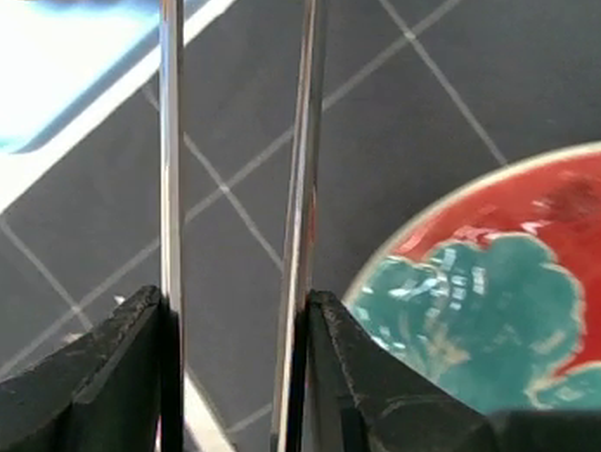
[request] Need depth of the spot at pixel (47, 97) from the camera. Answer in inches. Digits only.
[reply] 11.8
[request] Depth estimate for the spot at pixel (279, 371), please. Answer in inches. Digits only.
[reply] 11.6
[request] Which object, the spot at pixel (449, 388) or the spot at pixel (11, 295), has more distance to the camera?
[reply] spot at pixel (11, 295)
[request] Can you tell how far the spot at pixel (182, 258) is from the camera? Answer in inches. Digits only.
[reply] 11.5
